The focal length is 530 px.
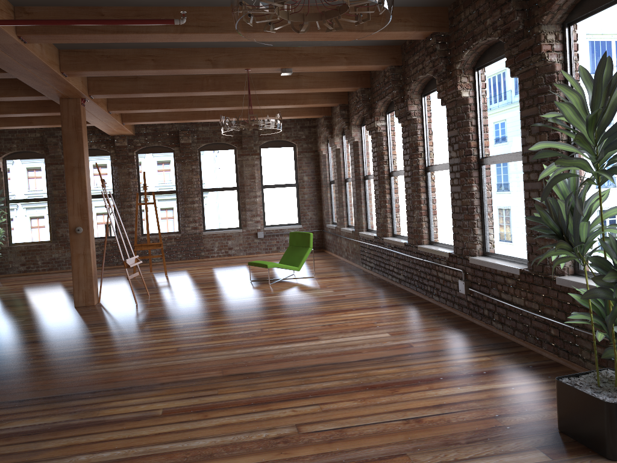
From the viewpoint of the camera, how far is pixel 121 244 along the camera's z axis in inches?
497

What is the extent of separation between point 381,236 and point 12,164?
29.4 feet

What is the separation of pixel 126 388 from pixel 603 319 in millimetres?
3502

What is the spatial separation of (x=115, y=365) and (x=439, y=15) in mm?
4820

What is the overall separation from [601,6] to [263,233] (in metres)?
10.1

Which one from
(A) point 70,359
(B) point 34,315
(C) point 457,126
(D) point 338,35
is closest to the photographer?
(D) point 338,35

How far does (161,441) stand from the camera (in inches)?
130

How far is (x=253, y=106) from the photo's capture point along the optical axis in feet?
32.1

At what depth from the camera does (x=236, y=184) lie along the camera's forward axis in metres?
13.3

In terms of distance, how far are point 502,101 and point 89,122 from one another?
7.85m

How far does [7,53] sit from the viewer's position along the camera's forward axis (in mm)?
5447

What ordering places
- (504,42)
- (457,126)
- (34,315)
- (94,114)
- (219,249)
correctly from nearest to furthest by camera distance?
(504,42), (457,126), (34,315), (94,114), (219,249)

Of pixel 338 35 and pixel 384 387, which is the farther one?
pixel 384 387

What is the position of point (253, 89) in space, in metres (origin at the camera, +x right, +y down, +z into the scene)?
(-0.86, -1.83, 8.31)

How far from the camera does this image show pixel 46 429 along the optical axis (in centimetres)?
359

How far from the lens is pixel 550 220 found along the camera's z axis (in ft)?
9.40

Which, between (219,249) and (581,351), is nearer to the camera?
(581,351)

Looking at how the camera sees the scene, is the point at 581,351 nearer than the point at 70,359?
Yes

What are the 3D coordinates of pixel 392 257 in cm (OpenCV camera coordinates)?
(130, 78, 824)

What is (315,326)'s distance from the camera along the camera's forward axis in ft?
19.4

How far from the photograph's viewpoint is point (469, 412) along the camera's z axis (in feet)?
11.3

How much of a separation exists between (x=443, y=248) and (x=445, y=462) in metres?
4.05

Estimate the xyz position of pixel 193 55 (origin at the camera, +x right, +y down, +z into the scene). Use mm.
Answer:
(-1453, -1901, 6720)
